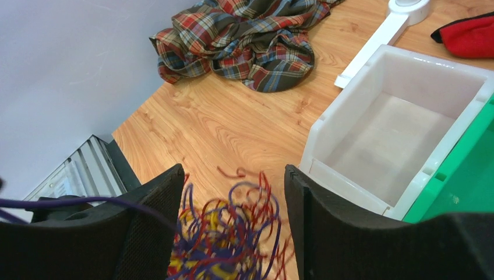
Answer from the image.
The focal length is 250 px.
How far does the TCP still need to travel forward to reach the level of the plaid cloth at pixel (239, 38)? About 344 mm.
How far does the TCP still need to travel forward to reach the level of the white bin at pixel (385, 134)? About 134 mm.
can u tell if the white bin is left or right of gripper Looks like right.
